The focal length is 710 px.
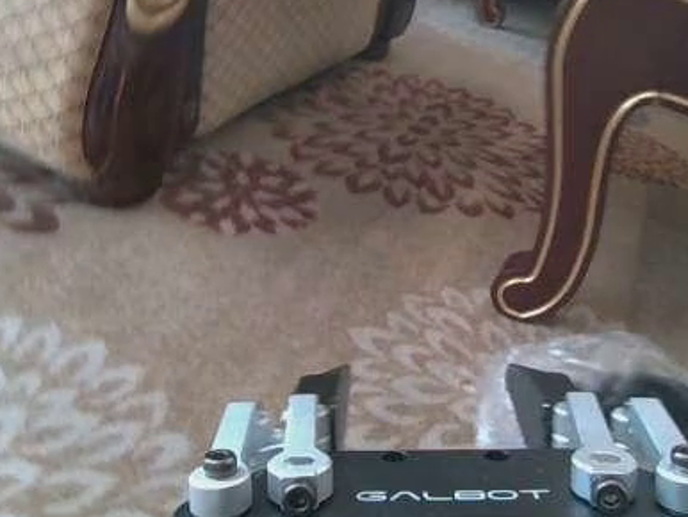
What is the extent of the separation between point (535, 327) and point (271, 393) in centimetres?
34.7

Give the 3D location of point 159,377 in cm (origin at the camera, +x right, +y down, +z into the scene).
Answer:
(-17.0, 11.0, 67.4)

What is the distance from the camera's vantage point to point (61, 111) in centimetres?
75.6

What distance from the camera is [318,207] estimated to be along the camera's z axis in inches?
38.62

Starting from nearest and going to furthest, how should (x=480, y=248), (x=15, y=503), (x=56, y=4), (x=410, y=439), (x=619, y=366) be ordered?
(x=619, y=366)
(x=15, y=503)
(x=410, y=439)
(x=56, y=4)
(x=480, y=248)

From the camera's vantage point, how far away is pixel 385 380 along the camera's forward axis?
28.54 inches

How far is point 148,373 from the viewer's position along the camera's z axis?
2.210 feet

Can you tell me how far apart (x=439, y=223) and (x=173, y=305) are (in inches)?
16.38

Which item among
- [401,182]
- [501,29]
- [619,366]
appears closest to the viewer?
[619,366]

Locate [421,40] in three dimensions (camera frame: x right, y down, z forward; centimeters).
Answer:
(19.6, -54.8, 173.8)

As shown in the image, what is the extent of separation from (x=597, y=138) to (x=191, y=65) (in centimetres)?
48.8

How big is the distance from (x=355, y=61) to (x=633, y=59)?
89.8 centimetres

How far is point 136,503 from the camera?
0.563 metres

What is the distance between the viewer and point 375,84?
1.410m

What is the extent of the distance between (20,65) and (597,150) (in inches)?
24.24

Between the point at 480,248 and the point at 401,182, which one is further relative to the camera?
the point at 401,182

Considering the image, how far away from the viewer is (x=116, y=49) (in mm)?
743

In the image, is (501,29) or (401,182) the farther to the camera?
(501,29)

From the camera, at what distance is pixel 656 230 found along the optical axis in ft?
3.718

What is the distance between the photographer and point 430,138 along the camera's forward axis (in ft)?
4.095

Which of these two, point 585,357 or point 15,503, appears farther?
point 15,503

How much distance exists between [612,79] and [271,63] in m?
0.565

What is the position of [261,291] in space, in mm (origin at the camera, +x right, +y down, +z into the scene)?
(-92, 37, 806)
